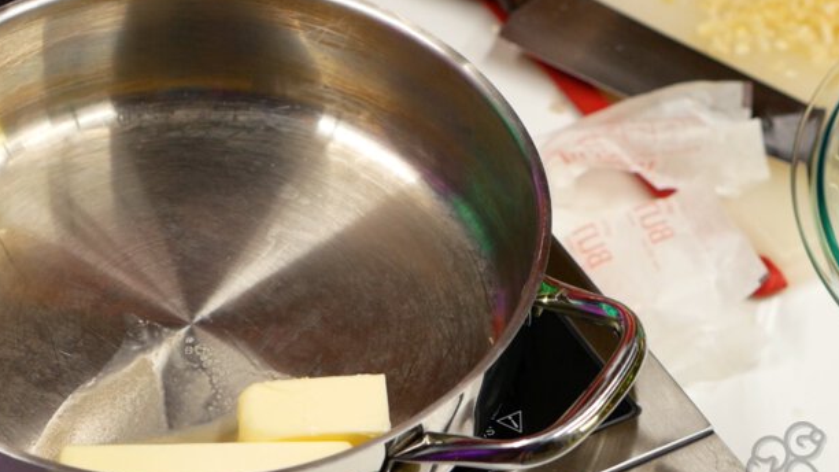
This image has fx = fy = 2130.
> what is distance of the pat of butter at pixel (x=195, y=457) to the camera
71.6 centimeters
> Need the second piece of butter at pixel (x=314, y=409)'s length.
5.1 centimeters
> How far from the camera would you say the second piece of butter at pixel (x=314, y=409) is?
72.9 centimeters
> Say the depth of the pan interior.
86.0 centimeters
